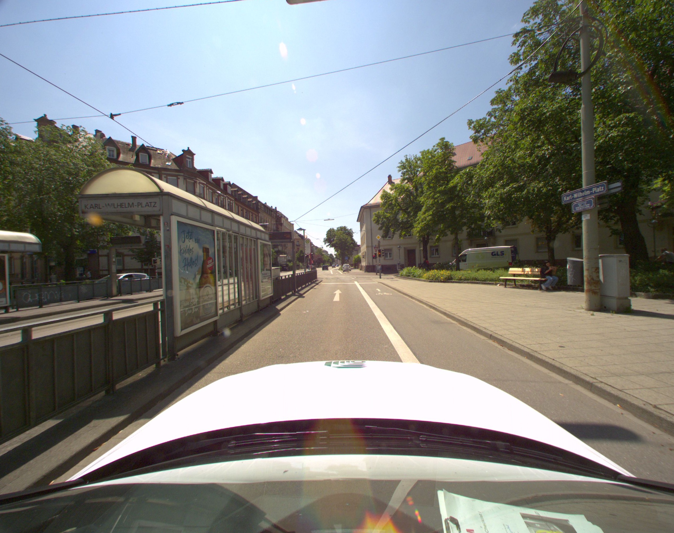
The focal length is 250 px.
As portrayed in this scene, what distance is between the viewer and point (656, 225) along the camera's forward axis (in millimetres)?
19978

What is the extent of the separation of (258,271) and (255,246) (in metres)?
0.77

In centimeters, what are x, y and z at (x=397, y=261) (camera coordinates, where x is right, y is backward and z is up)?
(852, -3820, 53)

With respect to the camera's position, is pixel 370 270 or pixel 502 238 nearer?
pixel 502 238

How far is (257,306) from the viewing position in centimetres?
764

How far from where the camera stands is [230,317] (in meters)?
5.91

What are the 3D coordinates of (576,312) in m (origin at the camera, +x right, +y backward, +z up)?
(5.79, -6.22, -1.16)

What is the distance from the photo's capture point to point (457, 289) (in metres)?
12.0

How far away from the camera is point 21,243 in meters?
8.69

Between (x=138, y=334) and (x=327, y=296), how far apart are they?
9.19 metres

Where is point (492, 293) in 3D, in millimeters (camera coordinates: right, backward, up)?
(5935, -9955, -1108)

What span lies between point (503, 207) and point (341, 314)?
8.54 metres

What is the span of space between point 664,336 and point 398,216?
34912mm

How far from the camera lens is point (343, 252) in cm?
6767

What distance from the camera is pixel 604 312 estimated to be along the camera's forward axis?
605 centimetres

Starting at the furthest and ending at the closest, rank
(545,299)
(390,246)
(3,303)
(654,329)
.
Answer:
(390,246) > (3,303) > (545,299) > (654,329)

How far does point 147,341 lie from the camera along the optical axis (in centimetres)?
344

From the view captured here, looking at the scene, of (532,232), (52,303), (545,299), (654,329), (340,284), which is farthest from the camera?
(532,232)

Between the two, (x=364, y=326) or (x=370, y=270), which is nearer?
(x=364, y=326)

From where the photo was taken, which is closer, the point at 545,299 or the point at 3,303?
the point at 545,299

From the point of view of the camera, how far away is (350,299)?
10.9 meters

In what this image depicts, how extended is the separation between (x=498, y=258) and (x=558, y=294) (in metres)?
13.3

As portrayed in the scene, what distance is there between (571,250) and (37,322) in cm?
3743
